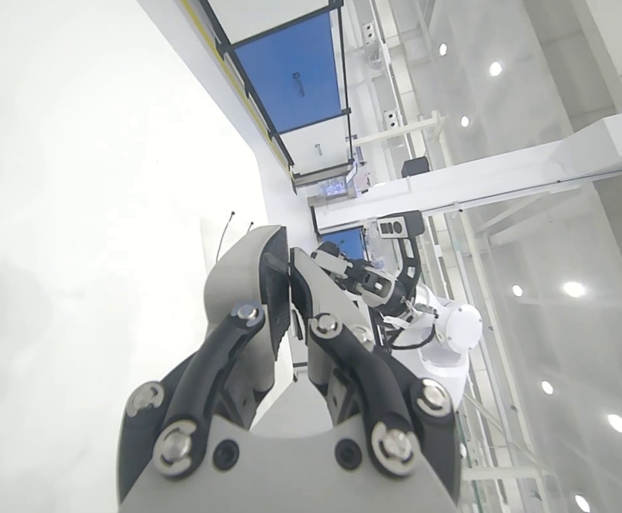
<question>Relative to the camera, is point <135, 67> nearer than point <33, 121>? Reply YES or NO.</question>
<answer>NO</answer>
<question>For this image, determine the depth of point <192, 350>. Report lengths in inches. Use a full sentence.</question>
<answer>Point <192, 350> appears at a camera distance of 13.7 in.</answer>
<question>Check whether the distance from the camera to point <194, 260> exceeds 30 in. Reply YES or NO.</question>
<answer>NO</answer>
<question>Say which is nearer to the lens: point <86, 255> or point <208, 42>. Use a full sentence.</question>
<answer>Looking at point <86, 255> and point <208, 42>, the camera sits closer to point <86, 255>.</answer>
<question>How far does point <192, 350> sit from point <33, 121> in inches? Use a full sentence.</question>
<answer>Measured point to point, point <33, 121> and point <192, 350> are 10.6 in apart.</answer>
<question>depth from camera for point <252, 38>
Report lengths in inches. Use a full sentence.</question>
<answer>From the viewpoint of this photo, point <252, 38> is 84.7 in away.</answer>
